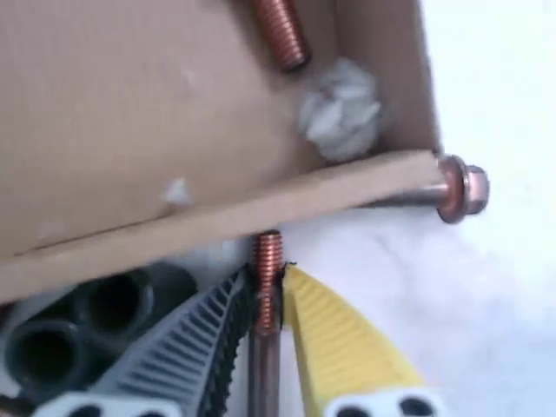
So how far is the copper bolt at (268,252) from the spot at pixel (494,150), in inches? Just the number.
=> 2.9
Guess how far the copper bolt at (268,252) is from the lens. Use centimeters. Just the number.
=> 11.3
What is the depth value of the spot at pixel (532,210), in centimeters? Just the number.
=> 11.7
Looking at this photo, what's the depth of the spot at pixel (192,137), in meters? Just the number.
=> 0.118
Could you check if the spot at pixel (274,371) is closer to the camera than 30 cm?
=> Yes
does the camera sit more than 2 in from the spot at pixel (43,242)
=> Yes
